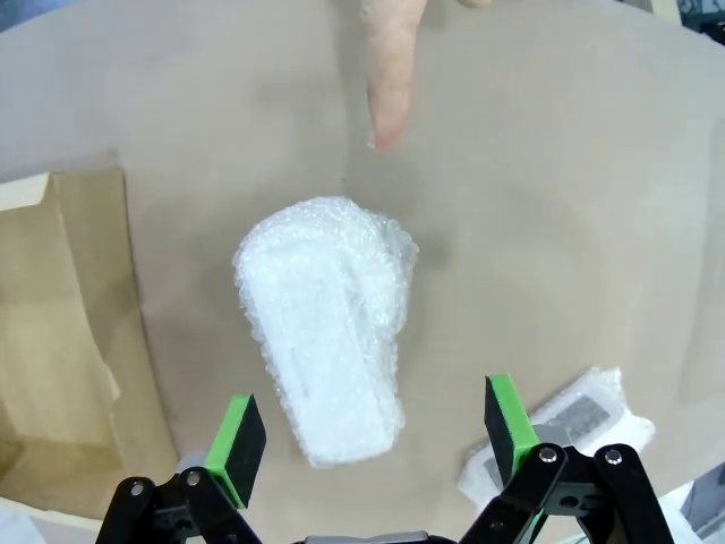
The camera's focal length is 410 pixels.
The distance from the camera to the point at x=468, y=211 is 278mm.
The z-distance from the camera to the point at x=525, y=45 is 250mm.
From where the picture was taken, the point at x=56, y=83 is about 213mm away.
